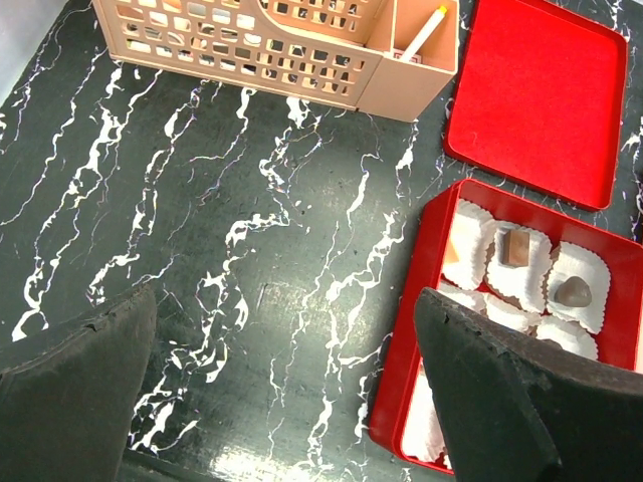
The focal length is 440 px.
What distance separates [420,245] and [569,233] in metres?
0.150

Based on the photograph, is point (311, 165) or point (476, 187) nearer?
point (476, 187)

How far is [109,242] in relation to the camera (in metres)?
0.375

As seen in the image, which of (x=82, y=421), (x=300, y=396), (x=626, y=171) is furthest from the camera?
(x=626, y=171)

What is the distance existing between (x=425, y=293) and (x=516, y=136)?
0.428 m

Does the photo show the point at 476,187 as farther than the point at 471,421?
Yes

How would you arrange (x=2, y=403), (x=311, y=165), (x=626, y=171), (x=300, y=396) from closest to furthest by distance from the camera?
1. (x=2, y=403)
2. (x=300, y=396)
3. (x=311, y=165)
4. (x=626, y=171)

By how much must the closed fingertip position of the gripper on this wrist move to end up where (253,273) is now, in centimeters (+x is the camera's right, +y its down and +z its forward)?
(-5.0, 1.1, 25.0)

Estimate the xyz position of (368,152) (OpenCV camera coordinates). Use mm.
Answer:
(48, -92, 457)

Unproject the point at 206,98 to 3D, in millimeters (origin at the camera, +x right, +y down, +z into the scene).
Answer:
(-116, -143, 430)

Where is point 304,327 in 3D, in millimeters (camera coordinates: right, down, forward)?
(-16, 80, 398)

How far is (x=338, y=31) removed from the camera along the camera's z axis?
0.471 m

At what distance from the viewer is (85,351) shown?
0.094m

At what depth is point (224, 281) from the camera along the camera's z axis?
391 mm

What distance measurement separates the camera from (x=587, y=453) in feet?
0.216

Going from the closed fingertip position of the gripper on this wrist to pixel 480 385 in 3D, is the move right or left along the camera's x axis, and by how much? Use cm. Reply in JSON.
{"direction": "right", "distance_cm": 4.9}

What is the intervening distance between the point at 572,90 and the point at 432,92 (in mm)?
227

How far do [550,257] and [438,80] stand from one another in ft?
0.691

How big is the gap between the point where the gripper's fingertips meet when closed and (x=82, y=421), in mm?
72

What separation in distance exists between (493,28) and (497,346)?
549 mm

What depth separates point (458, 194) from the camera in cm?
39.4

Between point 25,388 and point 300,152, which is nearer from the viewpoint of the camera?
point 25,388

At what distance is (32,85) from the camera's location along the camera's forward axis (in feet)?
1.286

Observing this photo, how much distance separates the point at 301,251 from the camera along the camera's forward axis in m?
0.415

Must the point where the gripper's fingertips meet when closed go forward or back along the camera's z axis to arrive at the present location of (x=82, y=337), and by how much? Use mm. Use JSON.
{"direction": "back", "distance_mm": 56}

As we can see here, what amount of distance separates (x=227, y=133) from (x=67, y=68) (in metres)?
0.166

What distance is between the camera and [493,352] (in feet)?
0.308
